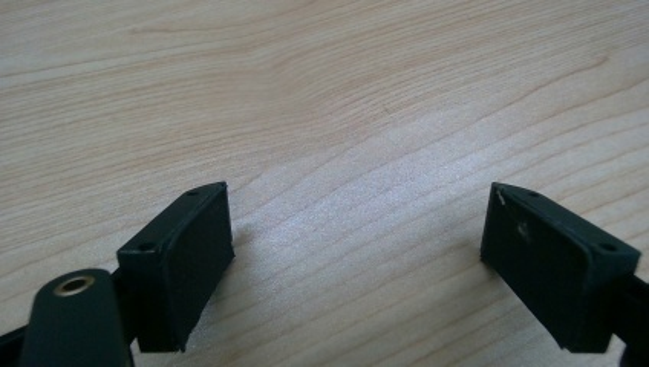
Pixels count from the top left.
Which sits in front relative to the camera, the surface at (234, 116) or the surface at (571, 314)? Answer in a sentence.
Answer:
Comparing how far the surface at (234, 116) and the surface at (571, 314) are from the camera, the nearer is the surface at (571, 314).
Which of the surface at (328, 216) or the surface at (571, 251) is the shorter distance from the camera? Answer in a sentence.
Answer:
Between the surface at (328, 216) and the surface at (571, 251), the one closer to the camera is the surface at (571, 251).
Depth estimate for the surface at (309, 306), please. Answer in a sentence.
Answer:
Measured from the camera, the surface at (309, 306) is 96 mm away.
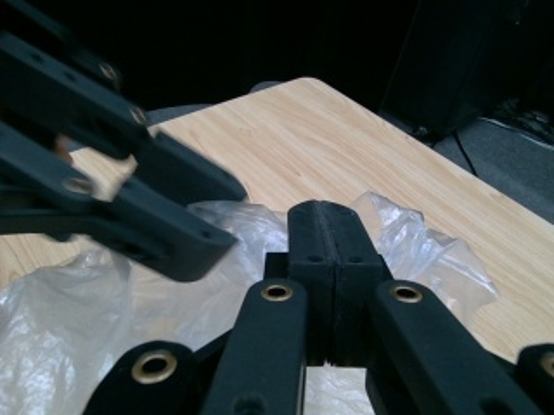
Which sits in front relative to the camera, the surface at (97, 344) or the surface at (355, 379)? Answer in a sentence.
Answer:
Comparing how far the surface at (97, 344) and the surface at (355, 379) are from the camera, the nearer is the surface at (97, 344).
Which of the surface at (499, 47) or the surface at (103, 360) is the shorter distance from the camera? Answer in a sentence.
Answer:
Between the surface at (499, 47) and the surface at (103, 360), the one closer to the camera is the surface at (103, 360).
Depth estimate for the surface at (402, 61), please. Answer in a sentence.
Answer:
Measured from the camera, the surface at (402, 61) is 1405 mm away.
